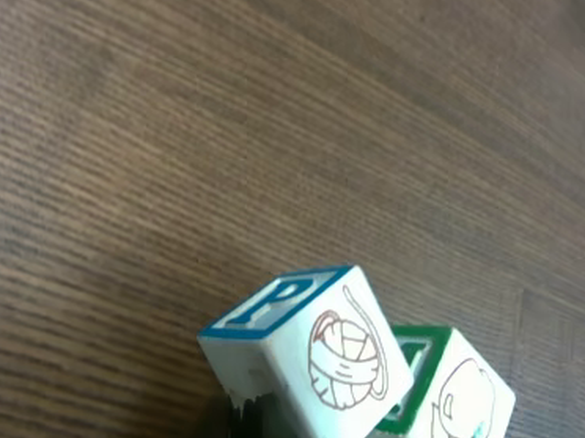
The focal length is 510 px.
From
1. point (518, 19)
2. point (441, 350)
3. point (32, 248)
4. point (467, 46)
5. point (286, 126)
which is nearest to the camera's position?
point (32, 248)

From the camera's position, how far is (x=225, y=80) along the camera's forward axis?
0.13 m

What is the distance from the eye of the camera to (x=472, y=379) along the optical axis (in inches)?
4.85

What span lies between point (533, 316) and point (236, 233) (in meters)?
0.13

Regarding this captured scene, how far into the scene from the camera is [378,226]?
6.11 inches

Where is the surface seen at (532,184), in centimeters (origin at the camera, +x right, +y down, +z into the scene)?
(9.3, -1.3, 20.8)

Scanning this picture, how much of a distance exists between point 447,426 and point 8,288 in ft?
0.32

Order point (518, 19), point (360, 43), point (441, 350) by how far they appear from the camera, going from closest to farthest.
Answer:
point (441, 350) → point (360, 43) → point (518, 19)

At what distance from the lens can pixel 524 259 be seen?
0.20 m

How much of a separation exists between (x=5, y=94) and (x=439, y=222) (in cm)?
13.1

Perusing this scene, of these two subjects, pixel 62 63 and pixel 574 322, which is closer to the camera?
pixel 62 63

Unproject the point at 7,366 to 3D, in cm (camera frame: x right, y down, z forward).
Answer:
(-5.5, 2.8, 9.2)

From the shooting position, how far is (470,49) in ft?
0.65

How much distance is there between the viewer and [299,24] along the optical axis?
0.15 meters

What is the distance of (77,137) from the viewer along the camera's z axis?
0.351 feet

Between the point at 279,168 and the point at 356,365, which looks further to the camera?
the point at 279,168

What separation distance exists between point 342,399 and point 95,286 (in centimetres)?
5.6

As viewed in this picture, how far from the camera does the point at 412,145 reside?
170 mm

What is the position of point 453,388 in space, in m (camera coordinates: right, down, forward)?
(0.037, 0.039, 0.119)

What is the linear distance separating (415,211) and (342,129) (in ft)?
0.12

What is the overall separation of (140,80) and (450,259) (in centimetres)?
11.2

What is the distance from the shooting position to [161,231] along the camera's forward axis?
0.376ft

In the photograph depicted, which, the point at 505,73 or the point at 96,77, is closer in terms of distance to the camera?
the point at 96,77
